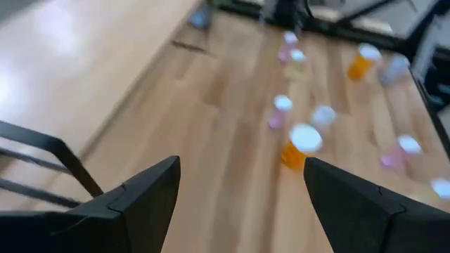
Does the orange bottle at (301, 147) lie closer than 15 in to the tips of the claw? Write 1 for yes and 0 for no.
1
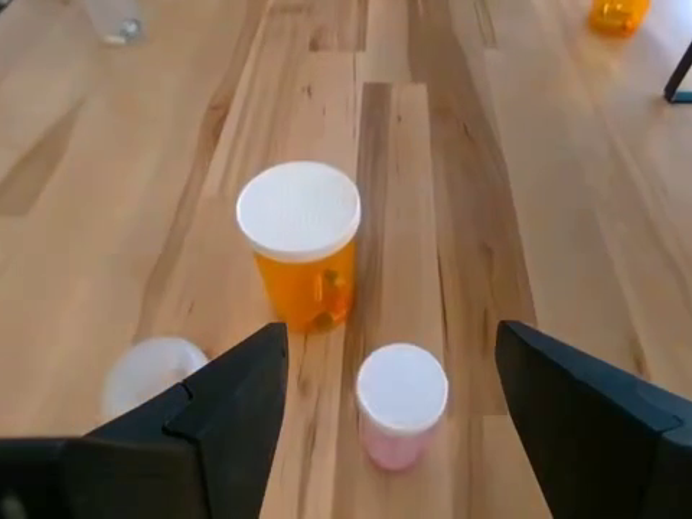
Does the wide orange bottle at (297, 244) lie closer than 5.9 in to the tips of the claw? Write 1 for yes and 0 for no.
1
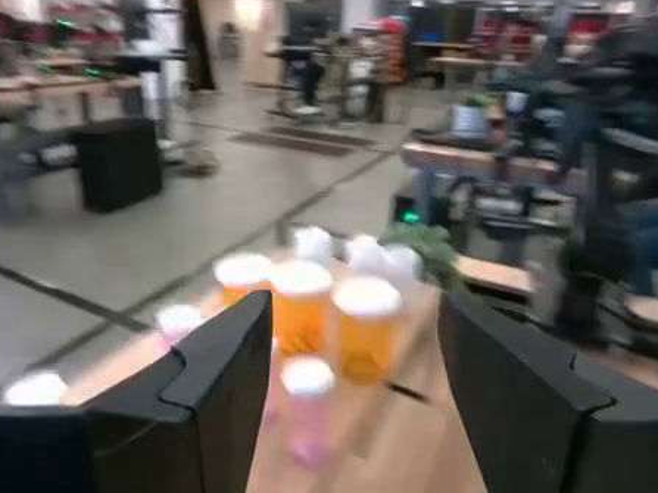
Does the orange bottles at (368, 336) lie closer than 20 in to the tips of the claw? Write 1 for yes and 0 for no.
1
